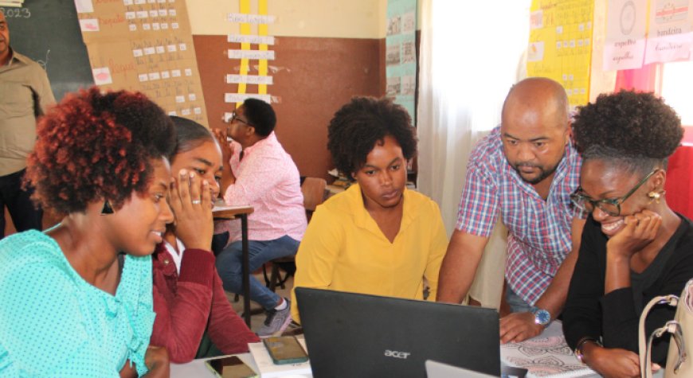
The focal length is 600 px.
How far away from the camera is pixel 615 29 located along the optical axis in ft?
9.24

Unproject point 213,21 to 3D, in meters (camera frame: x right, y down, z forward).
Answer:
(-1.20, -1.51, 5.39)

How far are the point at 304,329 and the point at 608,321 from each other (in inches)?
31.5

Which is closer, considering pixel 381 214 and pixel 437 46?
pixel 381 214

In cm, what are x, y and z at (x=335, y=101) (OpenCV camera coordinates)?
(-11, -87, 594)

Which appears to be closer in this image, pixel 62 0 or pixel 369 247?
pixel 369 247

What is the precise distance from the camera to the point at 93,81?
502cm

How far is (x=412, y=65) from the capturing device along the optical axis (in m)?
5.10

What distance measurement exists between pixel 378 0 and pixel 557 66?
117 inches

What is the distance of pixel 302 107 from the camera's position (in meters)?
5.81

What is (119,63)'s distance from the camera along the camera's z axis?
5094 mm

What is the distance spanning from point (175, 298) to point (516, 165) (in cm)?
114

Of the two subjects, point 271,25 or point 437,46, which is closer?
point 437,46

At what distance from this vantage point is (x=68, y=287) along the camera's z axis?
45.1 inches

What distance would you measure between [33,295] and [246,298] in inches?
106

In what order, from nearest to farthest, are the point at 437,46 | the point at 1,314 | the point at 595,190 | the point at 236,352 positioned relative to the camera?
the point at 1,314 < the point at 595,190 < the point at 236,352 < the point at 437,46

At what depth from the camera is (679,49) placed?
248 centimetres

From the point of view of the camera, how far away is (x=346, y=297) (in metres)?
1.21

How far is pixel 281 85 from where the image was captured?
5.70m

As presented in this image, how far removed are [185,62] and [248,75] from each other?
1.93ft

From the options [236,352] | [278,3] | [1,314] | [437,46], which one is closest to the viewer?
[1,314]

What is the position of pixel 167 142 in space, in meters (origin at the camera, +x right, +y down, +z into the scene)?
(-0.41, -0.11, 1.38)

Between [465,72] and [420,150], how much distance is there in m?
0.83
